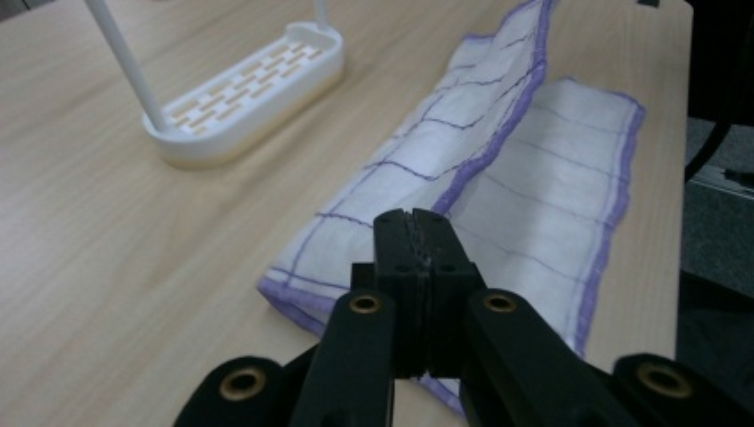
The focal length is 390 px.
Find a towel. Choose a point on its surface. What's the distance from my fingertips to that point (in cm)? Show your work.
Where the fingertips would meet: at (409, 239), depth ~ 11.4 cm
Towel: at (530, 209), depth ~ 23.4 cm
Forward = object depth - fingertip depth = 23.4 - 11.4 = 12.0 cm
Right of the fingertips ~ 8.4 cm
Down from the fingertips ~ -1.0 cm
Total distance = sqrt(forward**2 + right**2 + down**2) = sqrt(12.0**2 + 8.4**2 + (-1.0)**2) = 14.7 cm
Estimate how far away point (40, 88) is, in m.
0.30
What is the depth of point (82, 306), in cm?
19.2
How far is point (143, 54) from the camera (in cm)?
33.7
